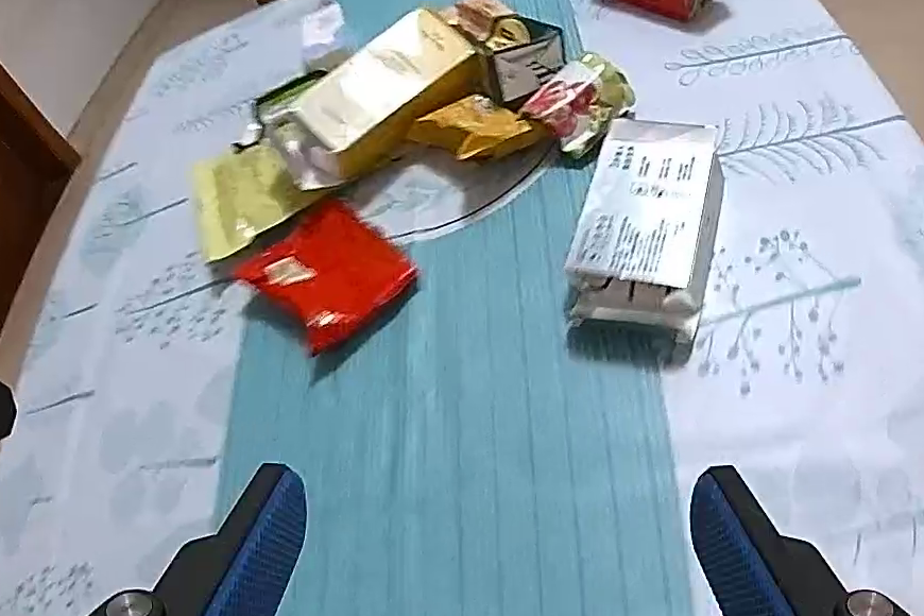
the red packet at (x=336, y=272) grip opening: 2.8 inches
the red packet at (x=336, y=272) camera depth: 15.0 inches
